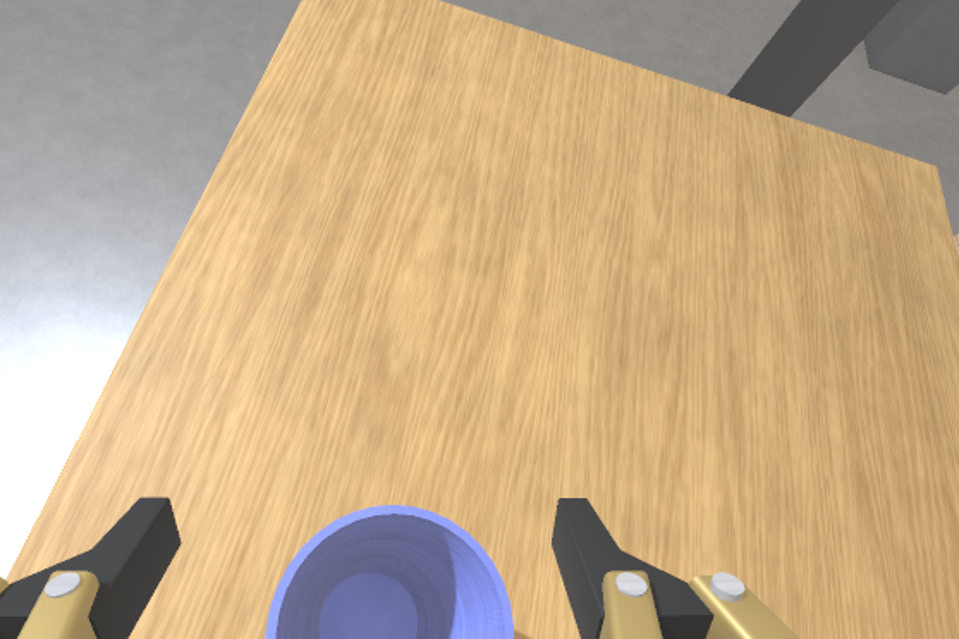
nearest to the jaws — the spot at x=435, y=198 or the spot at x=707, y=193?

The spot at x=435, y=198.

